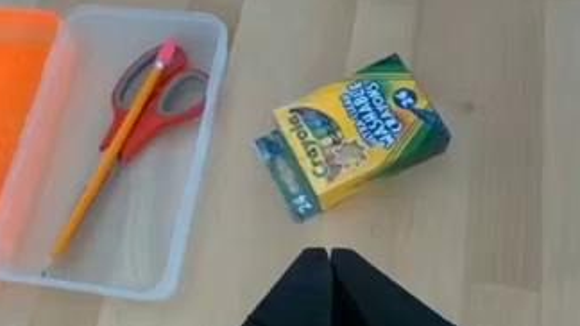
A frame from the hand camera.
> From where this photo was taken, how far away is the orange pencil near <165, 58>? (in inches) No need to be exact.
18 inches or so.
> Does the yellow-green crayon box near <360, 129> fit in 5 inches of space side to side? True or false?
True.
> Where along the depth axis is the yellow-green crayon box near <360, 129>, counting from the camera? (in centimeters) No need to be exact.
I'd say 39 centimeters.
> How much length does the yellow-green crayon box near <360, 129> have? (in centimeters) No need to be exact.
I make the yellow-green crayon box near <360, 129> about 12 centimeters.
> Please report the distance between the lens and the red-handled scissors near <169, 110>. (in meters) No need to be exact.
I'd estimate 0.44 meters.
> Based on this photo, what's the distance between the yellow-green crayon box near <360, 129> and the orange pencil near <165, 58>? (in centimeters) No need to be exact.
Roughly 17 centimeters in a straight line.
